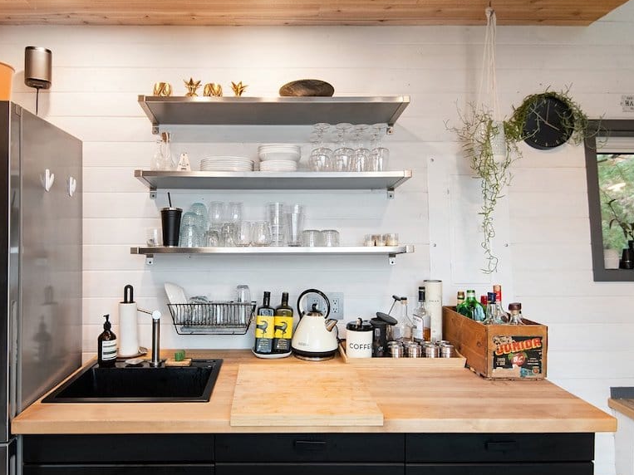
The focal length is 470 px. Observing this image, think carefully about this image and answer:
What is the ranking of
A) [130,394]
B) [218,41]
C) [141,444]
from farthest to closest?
[218,41]
[130,394]
[141,444]

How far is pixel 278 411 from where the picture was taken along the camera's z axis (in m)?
1.51

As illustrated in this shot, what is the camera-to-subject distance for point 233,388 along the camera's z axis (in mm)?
1779

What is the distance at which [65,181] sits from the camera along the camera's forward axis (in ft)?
6.08

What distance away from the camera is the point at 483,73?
2484 millimetres

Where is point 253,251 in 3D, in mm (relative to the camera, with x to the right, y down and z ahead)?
(-283, 60, 2035)

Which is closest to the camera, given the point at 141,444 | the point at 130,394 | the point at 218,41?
the point at 141,444

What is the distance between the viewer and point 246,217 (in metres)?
2.29

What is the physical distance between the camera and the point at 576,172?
2529 mm

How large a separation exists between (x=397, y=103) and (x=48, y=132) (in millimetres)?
1427

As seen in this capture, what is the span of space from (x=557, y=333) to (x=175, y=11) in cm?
239

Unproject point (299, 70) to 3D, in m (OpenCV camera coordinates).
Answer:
(-0.10, -0.83, 2.36)

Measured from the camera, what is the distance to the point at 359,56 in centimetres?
240

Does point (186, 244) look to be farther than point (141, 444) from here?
Yes

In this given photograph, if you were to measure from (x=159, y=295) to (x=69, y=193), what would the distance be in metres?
0.65

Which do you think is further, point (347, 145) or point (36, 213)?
point (347, 145)

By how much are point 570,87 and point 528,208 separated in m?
0.64

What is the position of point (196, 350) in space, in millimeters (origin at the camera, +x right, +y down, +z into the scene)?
(-606, 561, 2283)

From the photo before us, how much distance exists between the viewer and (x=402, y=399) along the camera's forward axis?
1.72 m

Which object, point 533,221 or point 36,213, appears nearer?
point 36,213

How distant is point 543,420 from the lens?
161 centimetres

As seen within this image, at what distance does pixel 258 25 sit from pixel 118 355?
173cm

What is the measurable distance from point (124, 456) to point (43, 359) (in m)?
0.49
